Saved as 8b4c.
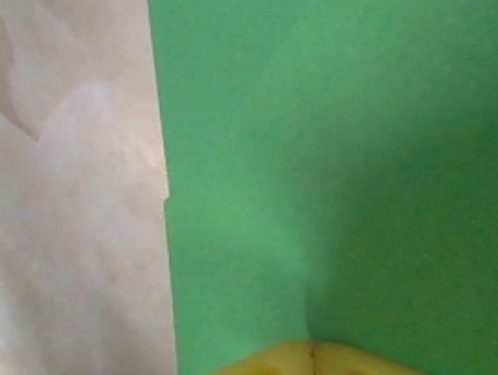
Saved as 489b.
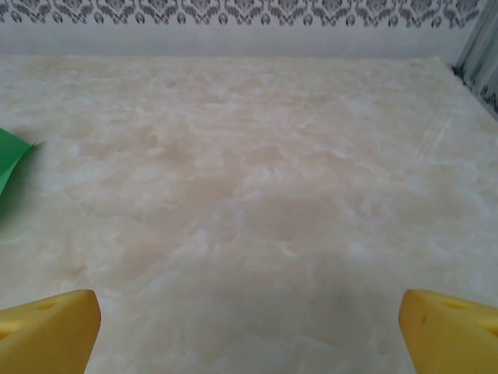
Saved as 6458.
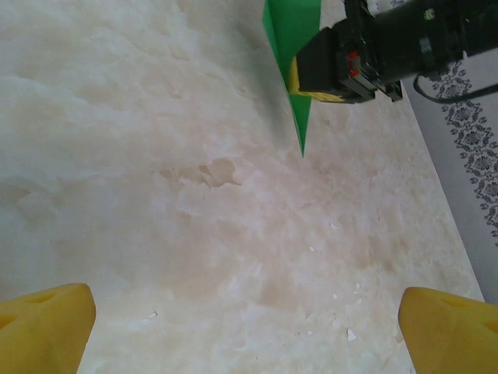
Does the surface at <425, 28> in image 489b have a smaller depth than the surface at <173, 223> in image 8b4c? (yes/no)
no
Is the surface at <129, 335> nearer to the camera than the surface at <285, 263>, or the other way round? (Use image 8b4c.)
the surface at <285, 263>
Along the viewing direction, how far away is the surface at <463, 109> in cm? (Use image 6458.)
68.3 cm
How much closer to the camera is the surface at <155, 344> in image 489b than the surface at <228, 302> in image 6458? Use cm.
6.2 cm
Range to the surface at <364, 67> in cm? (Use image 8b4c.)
7.3 cm
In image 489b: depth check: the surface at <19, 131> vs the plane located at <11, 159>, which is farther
the surface at <19, 131>
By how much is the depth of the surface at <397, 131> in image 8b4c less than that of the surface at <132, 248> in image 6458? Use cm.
13.2 cm
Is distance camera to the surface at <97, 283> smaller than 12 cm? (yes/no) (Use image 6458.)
no
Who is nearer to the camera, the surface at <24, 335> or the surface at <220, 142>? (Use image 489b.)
the surface at <24, 335>
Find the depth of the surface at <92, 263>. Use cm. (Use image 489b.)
21.1 cm
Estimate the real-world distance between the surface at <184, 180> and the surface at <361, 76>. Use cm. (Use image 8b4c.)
3.9 cm
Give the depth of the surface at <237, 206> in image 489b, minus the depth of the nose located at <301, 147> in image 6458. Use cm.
-8.9 cm
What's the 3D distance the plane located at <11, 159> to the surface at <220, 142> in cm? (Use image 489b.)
19.0 cm
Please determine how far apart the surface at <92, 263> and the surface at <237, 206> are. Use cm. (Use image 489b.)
11.2 cm
